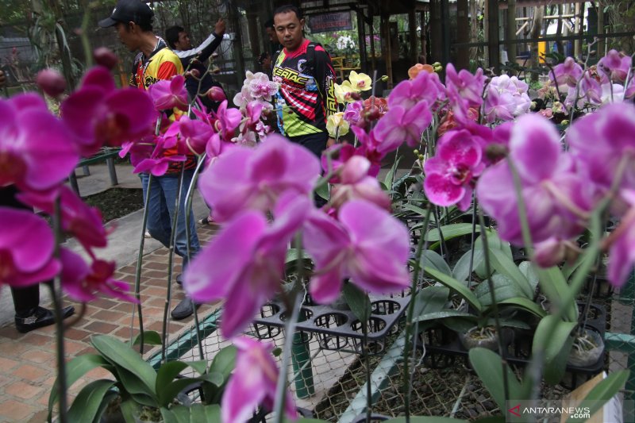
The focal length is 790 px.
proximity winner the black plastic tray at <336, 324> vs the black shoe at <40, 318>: black plastic tray
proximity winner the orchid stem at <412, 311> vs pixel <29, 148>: pixel <29, 148>
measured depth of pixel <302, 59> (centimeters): 367.0
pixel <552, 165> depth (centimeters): 139.1
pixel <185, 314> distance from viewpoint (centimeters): 352.2
